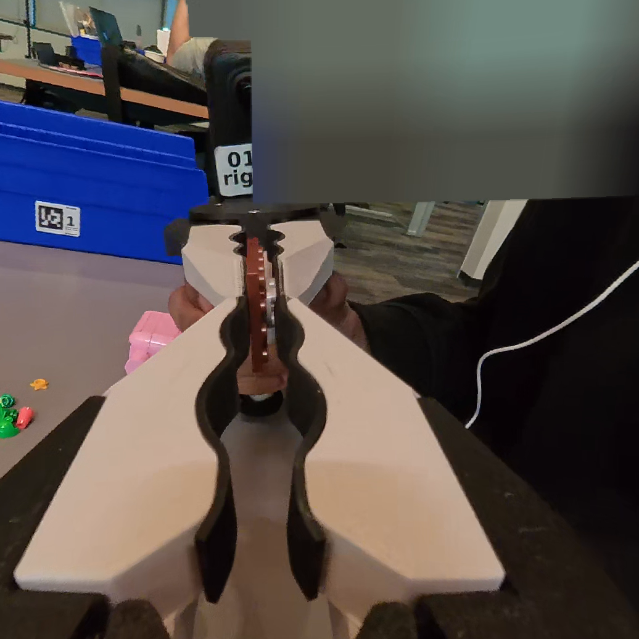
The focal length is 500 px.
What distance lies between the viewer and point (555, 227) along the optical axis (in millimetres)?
304

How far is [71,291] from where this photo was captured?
41.3cm

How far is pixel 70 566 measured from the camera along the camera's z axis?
6.0 cm

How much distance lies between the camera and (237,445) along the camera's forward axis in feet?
0.97

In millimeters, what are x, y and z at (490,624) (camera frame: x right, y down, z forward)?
(20, 37, 60)

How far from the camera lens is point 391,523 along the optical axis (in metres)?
0.07

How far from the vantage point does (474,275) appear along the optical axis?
3231 millimetres

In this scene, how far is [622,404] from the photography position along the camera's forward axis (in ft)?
0.76

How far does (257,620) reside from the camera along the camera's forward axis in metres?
0.20

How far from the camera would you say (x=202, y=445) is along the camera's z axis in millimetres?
82
